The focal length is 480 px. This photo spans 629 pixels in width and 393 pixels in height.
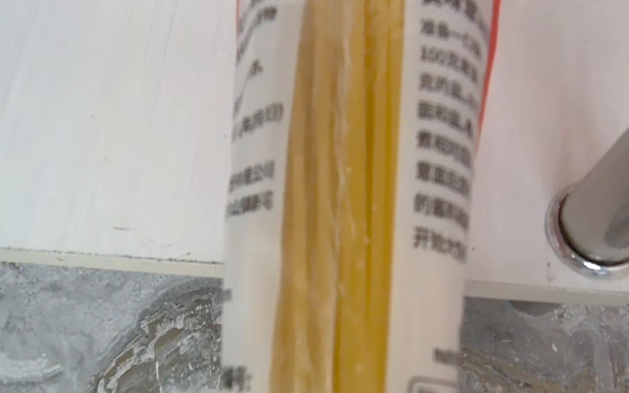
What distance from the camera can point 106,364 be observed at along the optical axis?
0.215 metres

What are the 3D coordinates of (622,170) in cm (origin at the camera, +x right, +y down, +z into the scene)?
(7.7, -0.5, 12.0)

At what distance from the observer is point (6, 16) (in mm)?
217

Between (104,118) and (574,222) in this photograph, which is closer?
(574,222)

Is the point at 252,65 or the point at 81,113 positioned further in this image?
the point at 81,113

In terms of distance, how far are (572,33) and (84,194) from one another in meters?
0.187

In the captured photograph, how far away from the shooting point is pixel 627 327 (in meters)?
0.199

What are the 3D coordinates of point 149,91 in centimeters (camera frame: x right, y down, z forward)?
(-6.4, -3.7, 19.3)

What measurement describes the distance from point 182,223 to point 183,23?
8.3cm

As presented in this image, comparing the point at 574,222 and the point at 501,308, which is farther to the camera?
the point at 501,308

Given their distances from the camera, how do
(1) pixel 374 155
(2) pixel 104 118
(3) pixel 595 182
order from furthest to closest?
(2) pixel 104 118 → (3) pixel 595 182 → (1) pixel 374 155

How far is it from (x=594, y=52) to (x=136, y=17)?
0.178 m

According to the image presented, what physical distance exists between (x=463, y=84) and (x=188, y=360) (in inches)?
7.16

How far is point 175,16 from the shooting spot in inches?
8.12

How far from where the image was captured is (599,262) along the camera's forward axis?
145 mm

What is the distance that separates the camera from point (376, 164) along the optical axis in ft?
0.225

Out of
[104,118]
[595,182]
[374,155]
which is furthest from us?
[104,118]

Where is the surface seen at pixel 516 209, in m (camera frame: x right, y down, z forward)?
(0.066, 0.005, 0.156)

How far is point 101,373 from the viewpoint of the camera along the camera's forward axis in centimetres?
21.3

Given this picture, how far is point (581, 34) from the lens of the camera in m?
0.180

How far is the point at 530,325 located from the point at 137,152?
17.7 cm

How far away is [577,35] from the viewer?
0.180 meters
